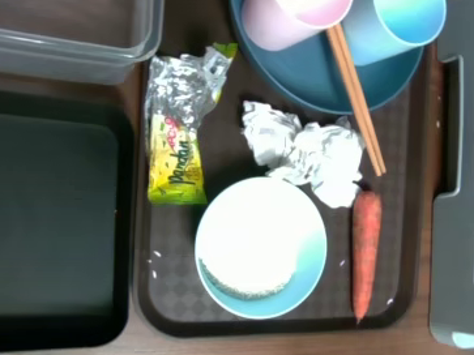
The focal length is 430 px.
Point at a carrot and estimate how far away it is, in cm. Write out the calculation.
Pixel: (367, 213)
Edge pixels: (365, 315), (367, 192)
Size in pixels = √((367 − 365)² + (315 − 192)²) = 123 px
True size ≈ 12.6 cm
Distance from the camera = focal length × true size ÷ size in pixels = 430 × 12.6 ÷ 123 = 44.0 cm
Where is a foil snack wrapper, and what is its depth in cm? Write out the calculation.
Pixel: (187, 77)
Edge pixels: (163, 203), (193, 56)
Size in pixels = √((193 − 163)² + (203 − 56)²) = 150 px
True size ≈ 13.2 cm
Distance from the camera = focal length × true size ÷ size in pixels = 430 × 13.2 ÷ 150 = 37.8 cm
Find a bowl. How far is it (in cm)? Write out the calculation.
Pixel: (263, 212)
Edge pixels: (261, 178), (261, 319)
Size in pixels = 319 − 178 = 141 px
True size ≈ 12.2 cm
Distance from the camera = focal length × true size ÷ size in pixels = 430 × 12.2 ÷ 141 = 37.2 cm
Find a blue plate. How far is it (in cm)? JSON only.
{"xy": [299, 71], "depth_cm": 41.3}
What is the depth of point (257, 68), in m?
0.364
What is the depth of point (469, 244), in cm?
44.2
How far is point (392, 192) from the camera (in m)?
0.462
